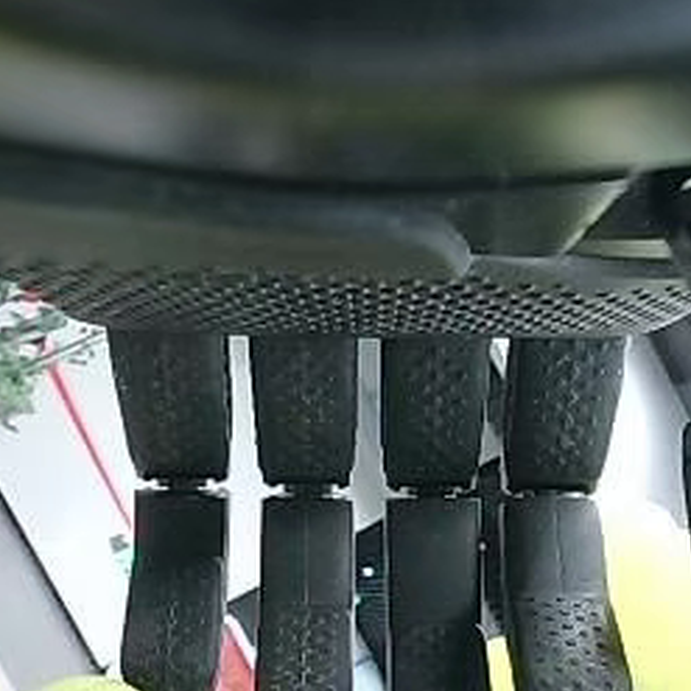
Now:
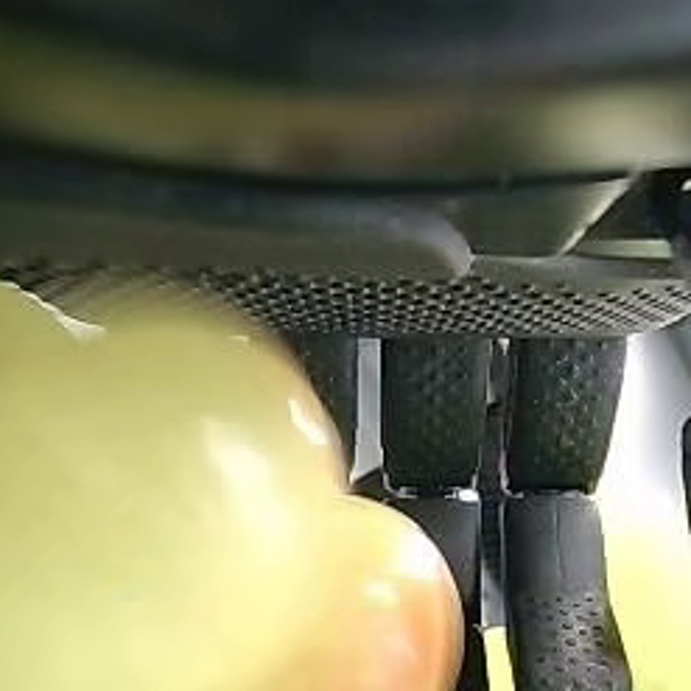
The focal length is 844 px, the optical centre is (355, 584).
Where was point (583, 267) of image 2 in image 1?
on the gripper
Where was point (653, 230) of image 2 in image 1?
on the gripper
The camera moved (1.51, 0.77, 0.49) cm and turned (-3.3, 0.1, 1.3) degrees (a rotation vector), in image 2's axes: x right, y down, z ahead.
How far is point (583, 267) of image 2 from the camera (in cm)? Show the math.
In image 1: it moves with the camera, so can't triangulate
Depth ≈ 7.6 cm
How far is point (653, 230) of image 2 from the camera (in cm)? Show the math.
In image 1: it moves with the camera, so can't triangulate
Depth ≈ 6.7 cm
